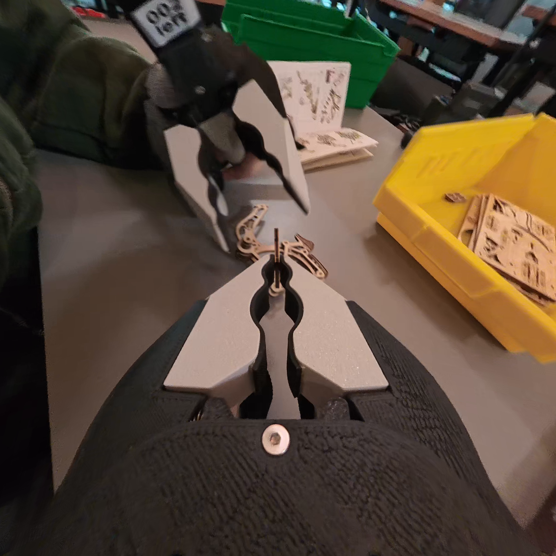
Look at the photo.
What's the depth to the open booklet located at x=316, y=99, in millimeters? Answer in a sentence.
The distance between the lens and the open booklet located at x=316, y=99 is 367 mm.
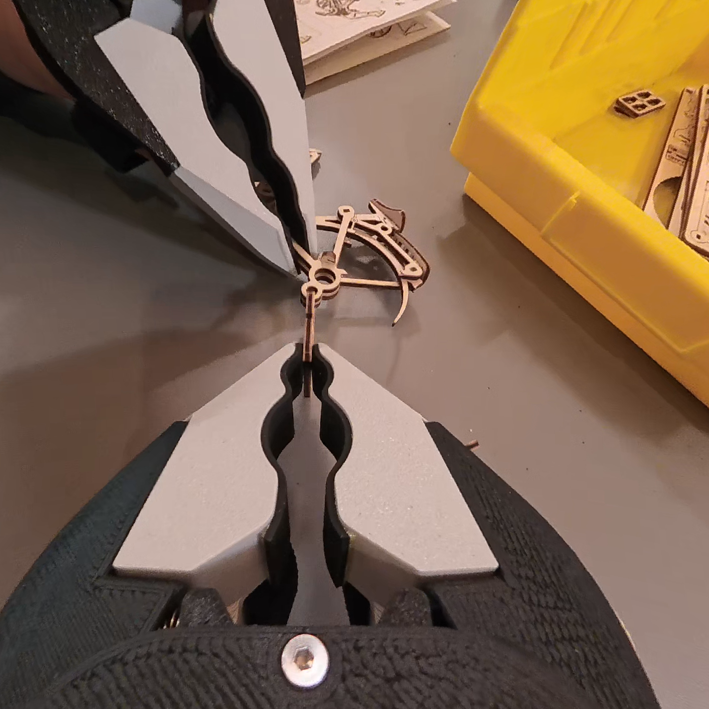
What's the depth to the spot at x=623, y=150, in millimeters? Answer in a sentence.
The distance between the lens and the spot at x=623, y=150 is 283 mm.
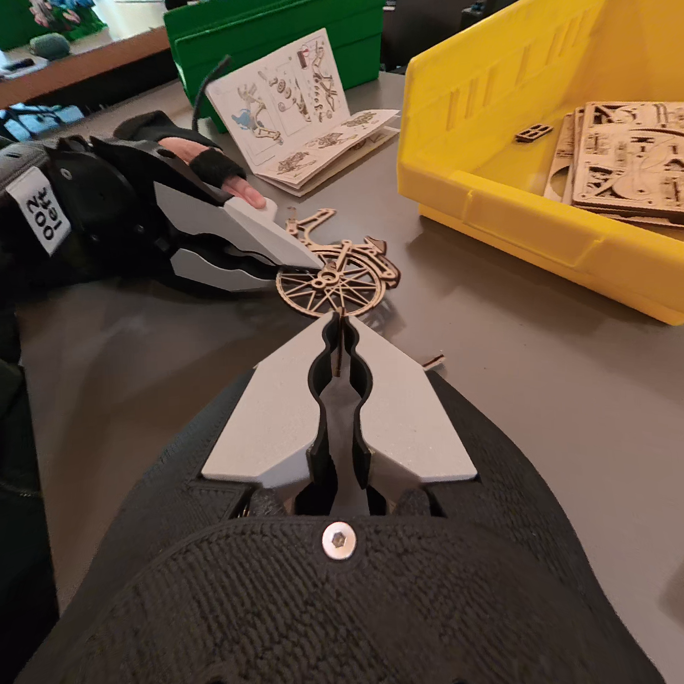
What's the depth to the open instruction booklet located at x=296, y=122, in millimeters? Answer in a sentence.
The distance between the lens and the open instruction booklet located at x=296, y=122 is 349 mm.
